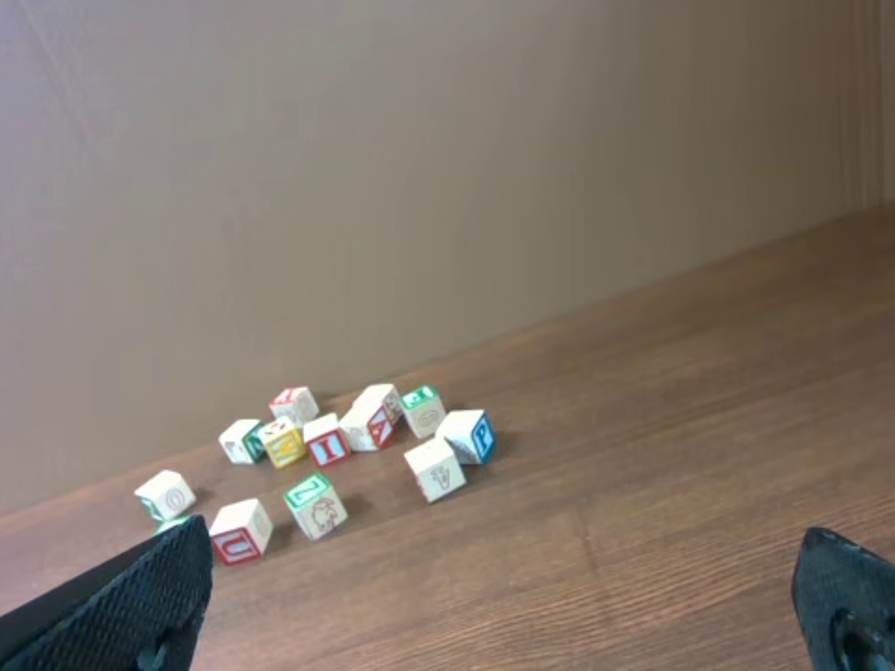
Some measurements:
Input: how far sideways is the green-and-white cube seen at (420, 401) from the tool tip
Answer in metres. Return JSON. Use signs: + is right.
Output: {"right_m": -0.07}
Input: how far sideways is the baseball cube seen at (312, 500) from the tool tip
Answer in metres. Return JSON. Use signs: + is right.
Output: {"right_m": -0.14}
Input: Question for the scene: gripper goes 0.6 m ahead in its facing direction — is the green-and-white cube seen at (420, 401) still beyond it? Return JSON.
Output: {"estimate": false}
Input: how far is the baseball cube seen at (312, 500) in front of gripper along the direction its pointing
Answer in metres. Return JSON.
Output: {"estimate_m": 0.27}
